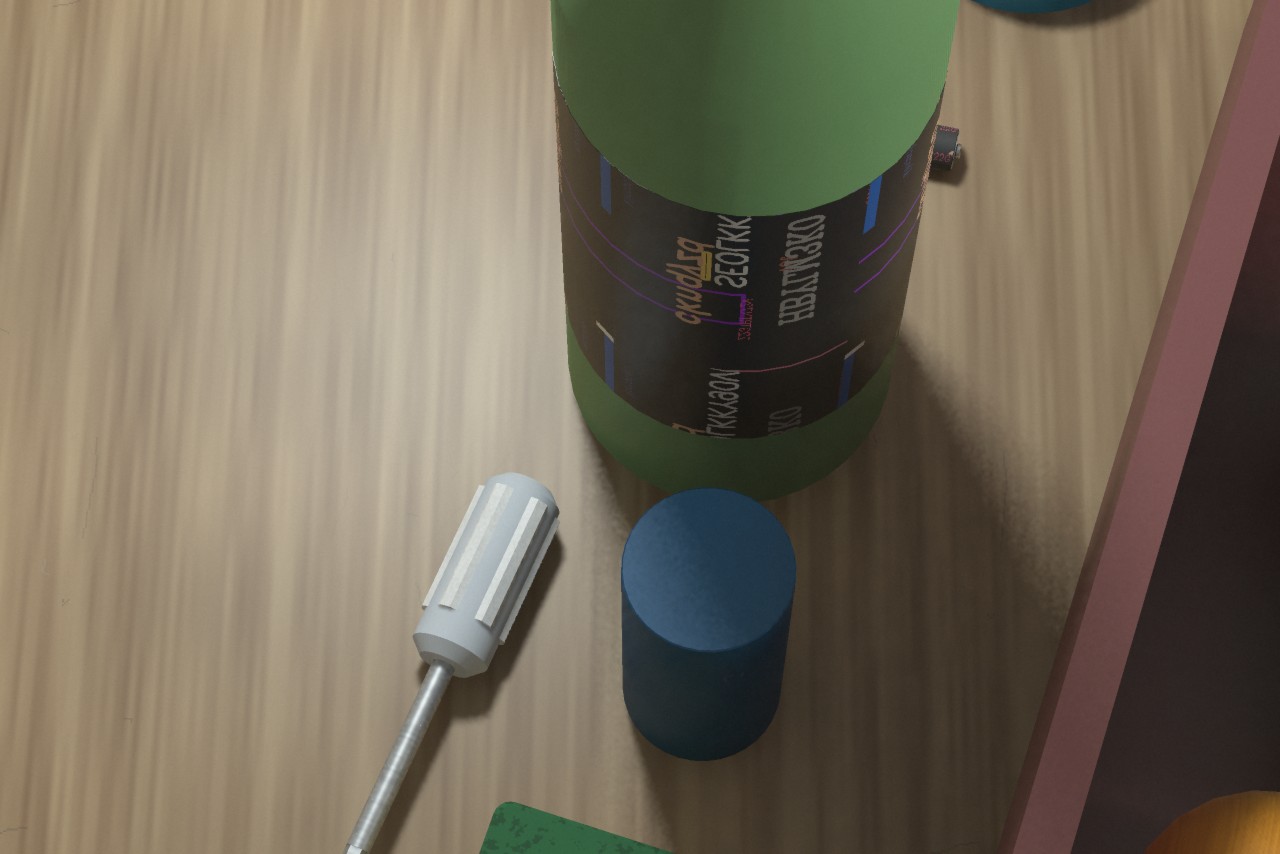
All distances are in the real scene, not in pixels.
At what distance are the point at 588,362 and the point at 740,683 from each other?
8.6 cm

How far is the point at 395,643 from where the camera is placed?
28.71 inches

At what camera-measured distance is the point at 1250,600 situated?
73.0cm

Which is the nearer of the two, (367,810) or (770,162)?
(770,162)

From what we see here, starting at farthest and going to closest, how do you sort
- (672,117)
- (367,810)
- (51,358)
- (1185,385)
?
(51,358)
(367,810)
(1185,385)
(672,117)

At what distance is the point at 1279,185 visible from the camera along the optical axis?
2.526 ft

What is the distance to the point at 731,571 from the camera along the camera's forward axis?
2.145 feet

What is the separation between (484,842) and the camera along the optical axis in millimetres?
686

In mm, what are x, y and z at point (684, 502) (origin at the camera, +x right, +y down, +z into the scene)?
(9, 15, 659)

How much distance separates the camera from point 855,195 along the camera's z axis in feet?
1.99

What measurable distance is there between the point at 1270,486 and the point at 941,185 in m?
0.11

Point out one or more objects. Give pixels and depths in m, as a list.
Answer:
- cylinder (705, 622): 0.650 m

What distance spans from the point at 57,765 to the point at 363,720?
0.225 ft

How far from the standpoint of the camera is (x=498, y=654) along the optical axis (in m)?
0.73

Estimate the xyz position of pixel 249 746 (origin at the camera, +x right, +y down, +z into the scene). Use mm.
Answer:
(-87, 71, 720)

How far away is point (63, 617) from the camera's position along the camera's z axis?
731 mm

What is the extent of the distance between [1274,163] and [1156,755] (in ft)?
0.50

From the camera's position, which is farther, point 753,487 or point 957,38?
point 957,38
